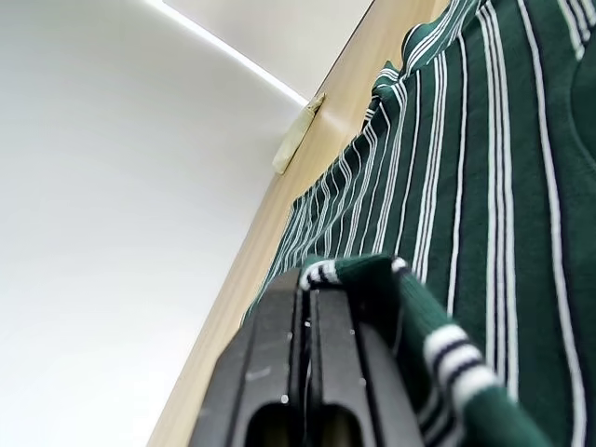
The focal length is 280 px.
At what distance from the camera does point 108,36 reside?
72.0cm

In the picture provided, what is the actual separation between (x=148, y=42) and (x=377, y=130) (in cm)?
83.2

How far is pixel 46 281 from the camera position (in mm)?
545

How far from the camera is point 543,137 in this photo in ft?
0.38

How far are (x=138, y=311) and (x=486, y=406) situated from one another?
0.69 metres

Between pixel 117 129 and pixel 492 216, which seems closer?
pixel 492 216

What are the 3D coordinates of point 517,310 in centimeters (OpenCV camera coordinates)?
(7.4, 2.4, 9.6)

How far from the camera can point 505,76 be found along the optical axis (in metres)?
0.14

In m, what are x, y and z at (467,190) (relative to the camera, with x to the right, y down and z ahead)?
(0.080, -0.024, 0.136)

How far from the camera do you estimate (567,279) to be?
3.40 inches

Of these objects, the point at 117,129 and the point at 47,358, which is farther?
the point at 117,129

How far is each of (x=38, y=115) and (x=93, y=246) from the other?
30.6cm

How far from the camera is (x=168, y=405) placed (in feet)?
1.88

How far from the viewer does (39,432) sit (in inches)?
19.24

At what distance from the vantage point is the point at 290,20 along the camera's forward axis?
814mm

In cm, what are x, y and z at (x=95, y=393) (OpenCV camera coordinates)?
(-39.9, 29.6, 54.5)

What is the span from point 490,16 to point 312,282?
207 millimetres

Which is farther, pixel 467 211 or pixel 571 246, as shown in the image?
pixel 467 211

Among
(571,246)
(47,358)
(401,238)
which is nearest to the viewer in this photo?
(571,246)

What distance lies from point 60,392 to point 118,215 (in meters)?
0.36

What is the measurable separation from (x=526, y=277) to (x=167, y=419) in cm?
63.2

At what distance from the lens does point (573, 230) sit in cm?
9.2

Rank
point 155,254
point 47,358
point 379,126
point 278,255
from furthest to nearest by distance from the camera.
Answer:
point 155,254, point 47,358, point 278,255, point 379,126
